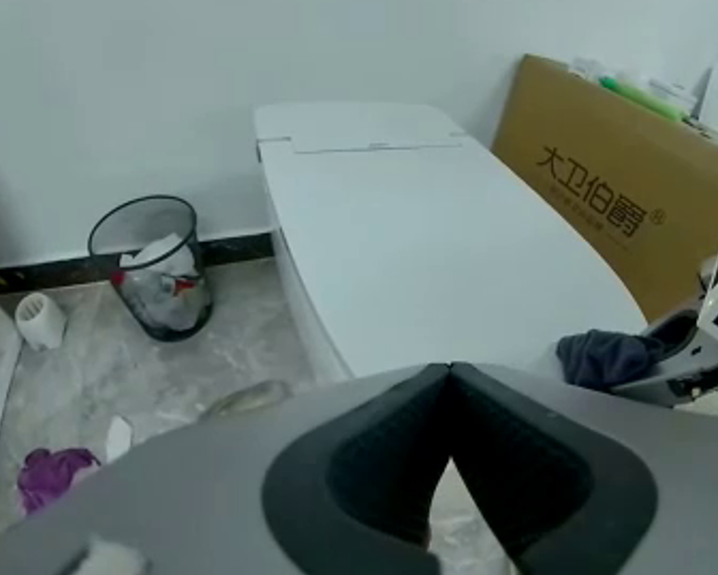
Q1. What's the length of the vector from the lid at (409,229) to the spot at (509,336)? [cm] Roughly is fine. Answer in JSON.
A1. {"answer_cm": 16}

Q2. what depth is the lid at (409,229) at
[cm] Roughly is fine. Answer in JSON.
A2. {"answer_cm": 36}

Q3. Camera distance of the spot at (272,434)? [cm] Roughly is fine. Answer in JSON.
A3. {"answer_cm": 8}

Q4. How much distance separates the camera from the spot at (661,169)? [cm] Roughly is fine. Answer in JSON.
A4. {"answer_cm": 42}

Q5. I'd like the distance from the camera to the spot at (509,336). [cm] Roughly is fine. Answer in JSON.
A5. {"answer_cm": 28}

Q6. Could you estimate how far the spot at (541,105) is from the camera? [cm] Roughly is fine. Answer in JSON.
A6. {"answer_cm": 67}

